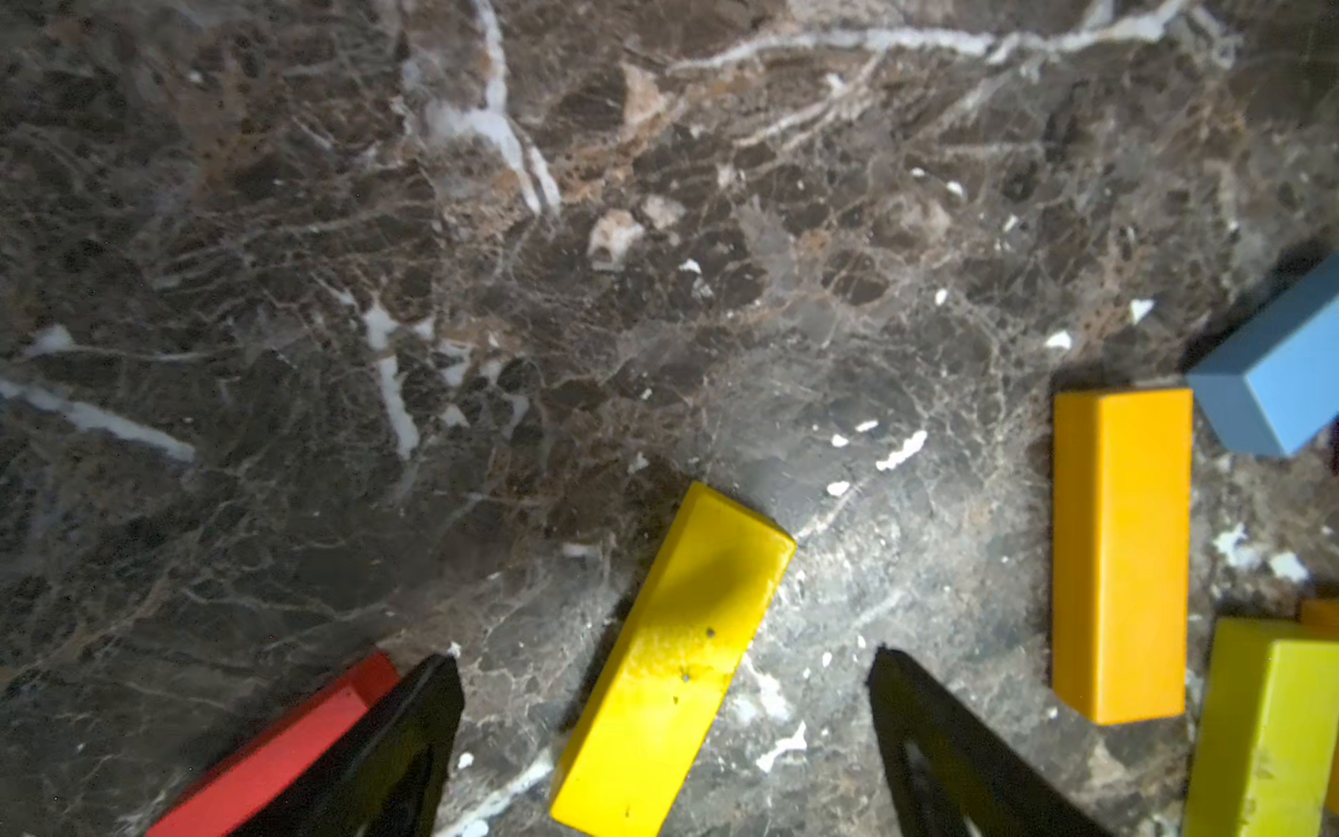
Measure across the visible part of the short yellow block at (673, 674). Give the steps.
True size ~ 3.0 cm
Edges: (614, 645), (723, 698)
Size in pixels = sqrt((723 - 614)**2 + (698 - 645)**2) = 121 px
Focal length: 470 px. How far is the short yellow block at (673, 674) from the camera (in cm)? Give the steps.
Depth = focal length * true size / size in pixels = 470 * 3.0 / 121 = 11.7 cm
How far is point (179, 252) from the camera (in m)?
0.117
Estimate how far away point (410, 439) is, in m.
0.125
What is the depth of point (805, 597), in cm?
13.6
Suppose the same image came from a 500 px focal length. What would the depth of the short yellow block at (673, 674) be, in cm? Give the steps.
Depth = focal length * true size / size in pixels = 500 * 3.0 / 121 = 12.4 cm
